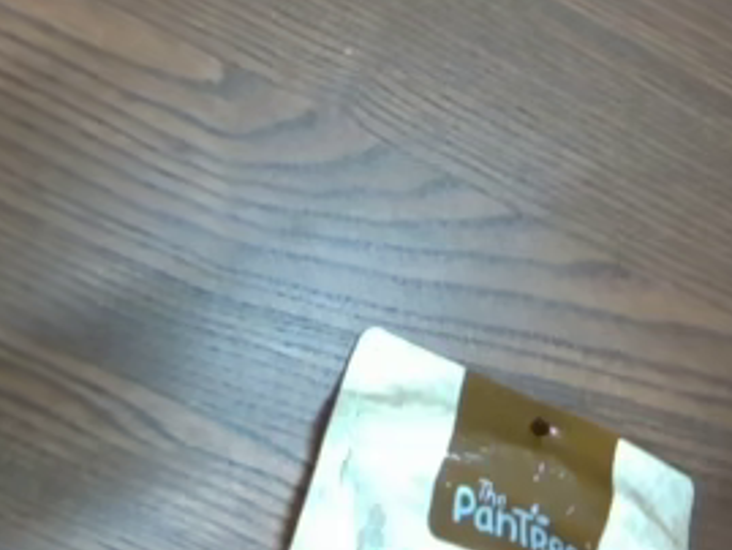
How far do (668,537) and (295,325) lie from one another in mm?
169

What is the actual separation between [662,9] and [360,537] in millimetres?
256

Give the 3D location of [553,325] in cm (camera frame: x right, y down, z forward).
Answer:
(7.5, 2.0, 36.9)

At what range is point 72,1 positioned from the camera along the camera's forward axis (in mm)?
312

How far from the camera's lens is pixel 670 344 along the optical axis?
1.265 ft

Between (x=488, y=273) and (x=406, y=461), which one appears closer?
(x=406, y=461)

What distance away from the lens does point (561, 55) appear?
374 millimetres

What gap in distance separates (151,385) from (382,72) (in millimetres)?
150

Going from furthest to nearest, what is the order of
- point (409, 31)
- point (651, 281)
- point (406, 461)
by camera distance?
point (651, 281) > point (409, 31) > point (406, 461)

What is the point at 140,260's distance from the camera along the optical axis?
31.7cm

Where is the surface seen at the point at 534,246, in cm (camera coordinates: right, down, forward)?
(6.7, -1.2, 36.8)

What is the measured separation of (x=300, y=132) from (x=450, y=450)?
0.132 m

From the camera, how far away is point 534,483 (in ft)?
1.121

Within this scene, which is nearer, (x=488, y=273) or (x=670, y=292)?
(x=488, y=273)

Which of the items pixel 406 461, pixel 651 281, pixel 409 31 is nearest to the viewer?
pixel 406 461

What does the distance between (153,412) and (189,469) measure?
0.080 ft

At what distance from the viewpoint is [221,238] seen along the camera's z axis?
32.7 centimetres

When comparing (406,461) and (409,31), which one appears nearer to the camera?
(406,461)

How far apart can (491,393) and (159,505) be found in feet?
0.433

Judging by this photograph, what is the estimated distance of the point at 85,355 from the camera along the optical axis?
1.019 ft

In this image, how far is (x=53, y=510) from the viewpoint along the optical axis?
30.6 cm

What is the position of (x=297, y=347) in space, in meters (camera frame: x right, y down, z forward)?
(-0.026, 0.027, 0.335)

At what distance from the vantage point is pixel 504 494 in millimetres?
336
